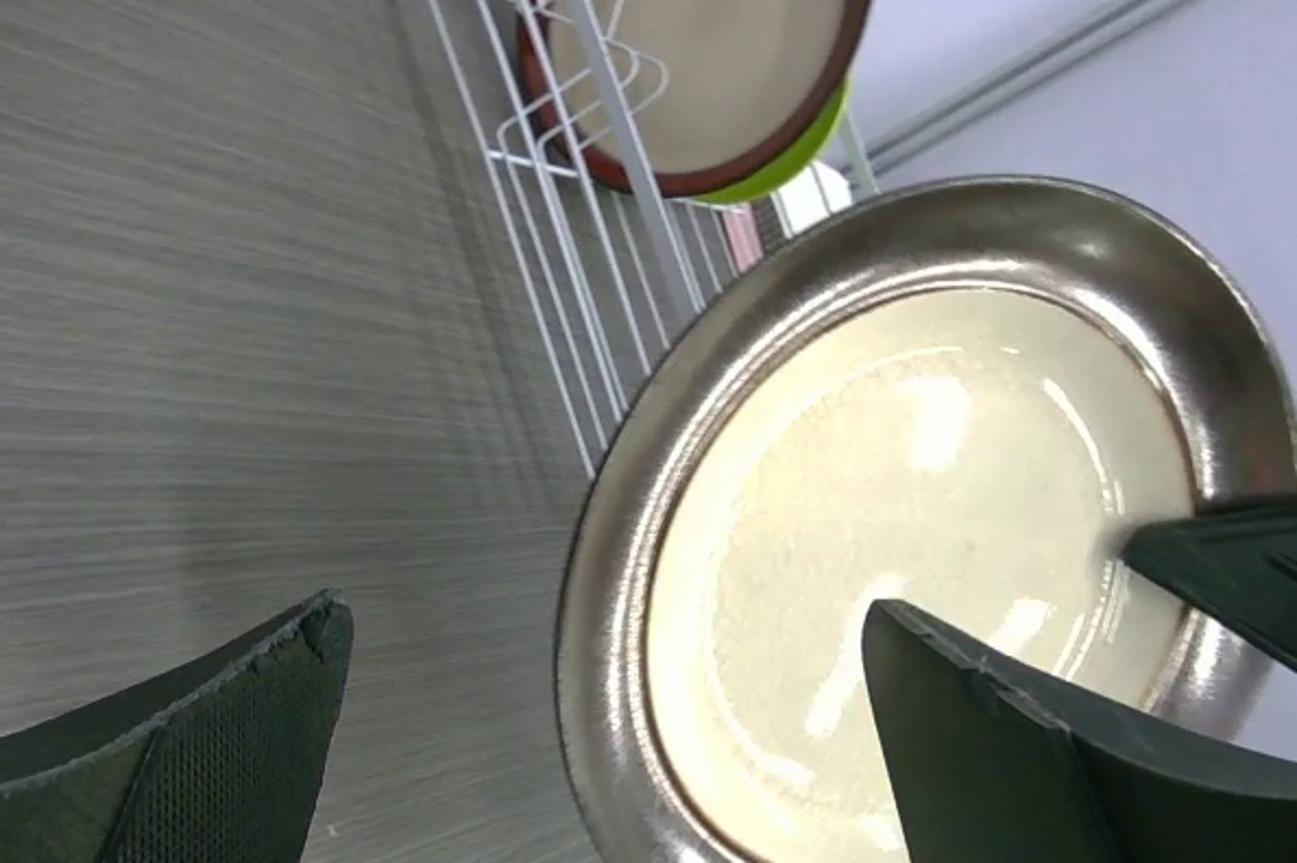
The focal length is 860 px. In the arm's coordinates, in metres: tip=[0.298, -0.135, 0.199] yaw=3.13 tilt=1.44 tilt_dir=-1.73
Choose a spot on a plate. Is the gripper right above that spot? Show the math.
Plate: pixel (982, 378)
Going straight down, the gripper lands at: (175, 761)
Offset right in the picture ≈ 0.096 m
Offset up in the picture ≈ 0.080 m
Picture right, in the arm's axes = (cos(yaw), sin(yaw)) = (cos(3.13), sin(3.13)) = (-1.000, 0.012)
Picture up, in the arm's axes = (-sin(yaw), cos(yaw)) = (-0.012, -1.000)
Move = offset right × picture right + offset up × picture up = 0.096 × (-1.000, 0.012) + 0.080 × (-0.012, -1.000) = (-0.097, -0.079) m
New position = tip + move = (0.298, -0.135) + (-0.097, -0.079) = (0.201, -0.214) m
Length of the move = √((-0.097)² + (-0.079)²) = 0.125 m
Lined up (within 0.02 m)? 0.125 ≥ 0.02, so no
